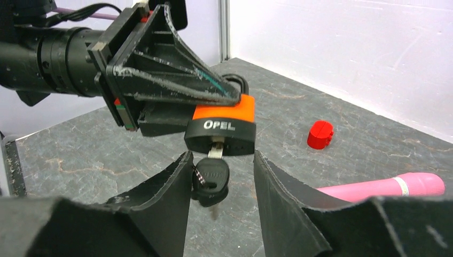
1. The pink marker sideways from the fingers: how far? Give it in millimeters.
Close to 302 mm to the right.
2. Give the along-axis distance from the fingertip plane to the pink marker. Give it in millimeters.
Estimated 78 mm.
